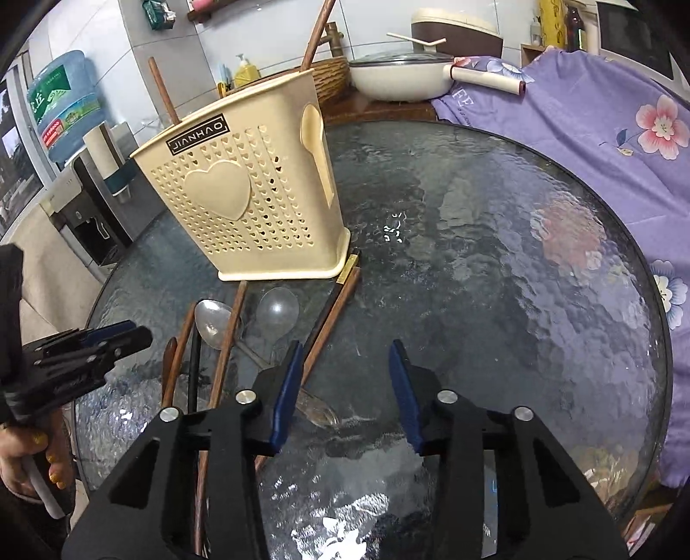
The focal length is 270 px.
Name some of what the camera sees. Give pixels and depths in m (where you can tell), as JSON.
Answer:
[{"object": "round glass table", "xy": [496, 280]}, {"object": "black chopstick", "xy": [194, 366], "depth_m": 0.186}, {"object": "metal spoon", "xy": [214, 323], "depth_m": 0.205}, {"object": "cream perforated utensil holder", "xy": [255, 203], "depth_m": 0.171}, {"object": "white pot", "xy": [401, 78], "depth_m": 0.471}, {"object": "clear plastic spoon", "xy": [278, 315]}]

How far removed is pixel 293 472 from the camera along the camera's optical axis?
128 mm

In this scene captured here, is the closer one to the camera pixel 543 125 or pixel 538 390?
pixel 538 390

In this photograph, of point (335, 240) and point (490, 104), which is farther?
point (490, 104)

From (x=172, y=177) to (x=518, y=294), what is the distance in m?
0.275

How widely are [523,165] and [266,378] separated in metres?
0.395

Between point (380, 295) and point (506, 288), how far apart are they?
0.101 m

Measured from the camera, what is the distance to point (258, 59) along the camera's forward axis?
74.8cm

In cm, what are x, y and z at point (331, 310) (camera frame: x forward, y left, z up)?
(19.5, 0.9, -2.4)

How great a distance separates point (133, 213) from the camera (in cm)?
67.2

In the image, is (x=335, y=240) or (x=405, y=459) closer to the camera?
(x=405, y=459)

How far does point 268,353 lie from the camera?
0.189m

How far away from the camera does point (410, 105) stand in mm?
531

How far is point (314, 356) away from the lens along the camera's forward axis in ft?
0.570

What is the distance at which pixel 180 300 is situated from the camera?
0.250m

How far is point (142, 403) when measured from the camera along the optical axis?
0.173 meters

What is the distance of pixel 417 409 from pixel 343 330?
0.118 m

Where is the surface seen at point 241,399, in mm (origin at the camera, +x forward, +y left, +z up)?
(74, 33, -39)
